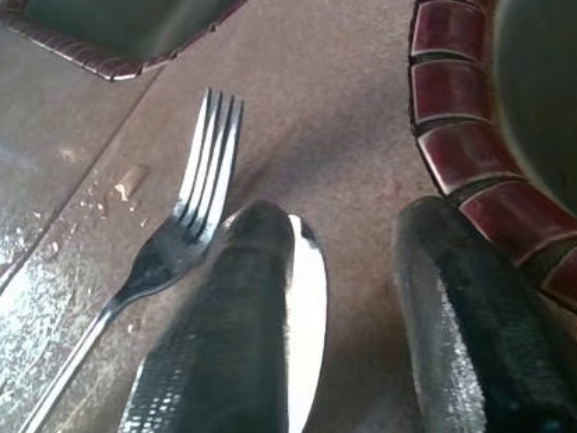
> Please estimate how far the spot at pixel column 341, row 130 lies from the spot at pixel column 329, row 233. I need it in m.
0.028 m
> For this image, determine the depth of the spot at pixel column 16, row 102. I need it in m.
0.325 m
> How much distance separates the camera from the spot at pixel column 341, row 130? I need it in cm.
13.7 cm
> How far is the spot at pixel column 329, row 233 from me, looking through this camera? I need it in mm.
125 mm
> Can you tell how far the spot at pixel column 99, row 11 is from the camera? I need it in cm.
53.1 cm
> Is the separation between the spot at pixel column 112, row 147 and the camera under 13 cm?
no
